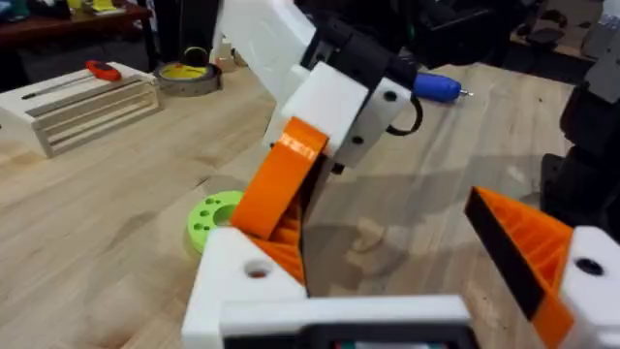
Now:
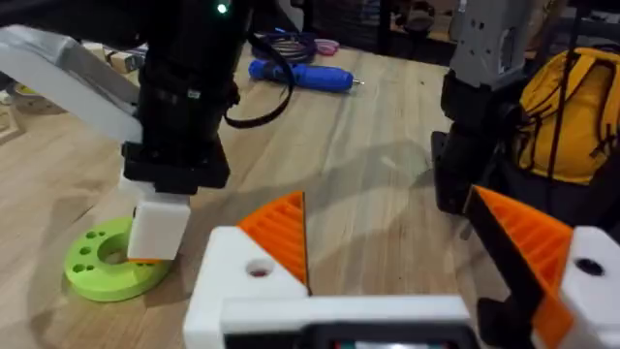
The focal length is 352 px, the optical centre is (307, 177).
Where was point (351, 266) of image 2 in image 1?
[434, 275]
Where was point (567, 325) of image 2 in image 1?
on the gripper
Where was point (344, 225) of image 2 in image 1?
[432, 234]
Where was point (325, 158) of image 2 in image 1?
[420, 166]
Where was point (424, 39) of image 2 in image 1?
[549, 52]
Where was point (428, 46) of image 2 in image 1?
[553, 60]
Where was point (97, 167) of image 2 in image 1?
[215, 145]
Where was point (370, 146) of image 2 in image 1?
[470, 160]
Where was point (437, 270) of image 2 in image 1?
hidden
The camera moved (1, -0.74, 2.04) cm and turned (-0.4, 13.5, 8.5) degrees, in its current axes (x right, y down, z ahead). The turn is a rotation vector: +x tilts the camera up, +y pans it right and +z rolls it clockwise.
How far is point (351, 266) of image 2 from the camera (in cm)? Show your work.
In image 1: (434, 275)
Lens distortion: small
Corrected for the turn = (434, 275) rotated by (0.4, -13.5, -8.5) degrees = (358, 254)
Disparity in y = 254 - 266 = -12 px
Pixels from centre = 254 - 177 = 77 px
Depth = (focal length * move down - pixels from centre * move ahead) / disparity = (352 * (-0.74) - 77 * 2.04) / (-12) = (-260.48 - 157.08) / (-12) = -417.56 / (-12) = 34.8 cm
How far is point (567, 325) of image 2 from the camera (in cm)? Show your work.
In image 1: it moves with the camera, so can't triangulate
Estimated depth ~ 12.7 cm
